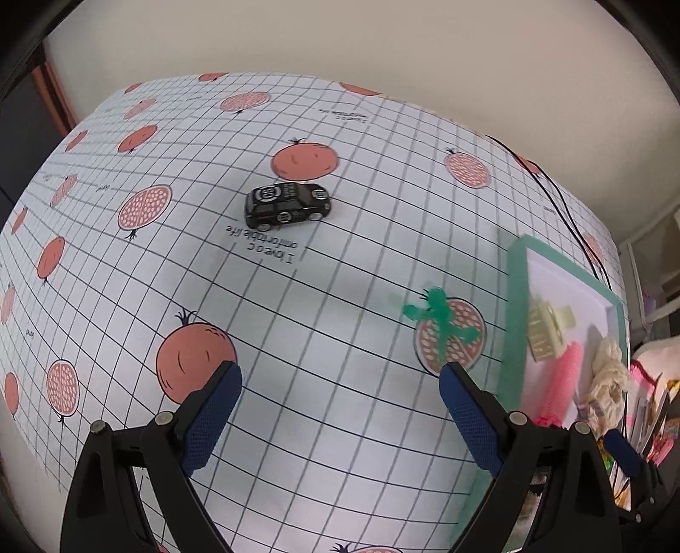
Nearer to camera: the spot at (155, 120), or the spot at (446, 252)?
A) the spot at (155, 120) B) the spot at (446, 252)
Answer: B) the spot at (446, 252)
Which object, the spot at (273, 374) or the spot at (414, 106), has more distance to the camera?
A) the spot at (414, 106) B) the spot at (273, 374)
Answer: A) the spot at (414, 106)
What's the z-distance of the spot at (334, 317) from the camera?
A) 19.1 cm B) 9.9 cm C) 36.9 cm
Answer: A) 19.1 cm
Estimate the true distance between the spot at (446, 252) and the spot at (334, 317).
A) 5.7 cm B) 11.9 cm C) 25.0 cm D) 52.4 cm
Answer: B) 11.9 cm
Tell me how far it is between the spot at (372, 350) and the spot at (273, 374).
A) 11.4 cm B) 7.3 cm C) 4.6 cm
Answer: B) 7.3 cm
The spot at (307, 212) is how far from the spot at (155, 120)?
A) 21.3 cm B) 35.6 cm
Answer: B) 35.6 cm
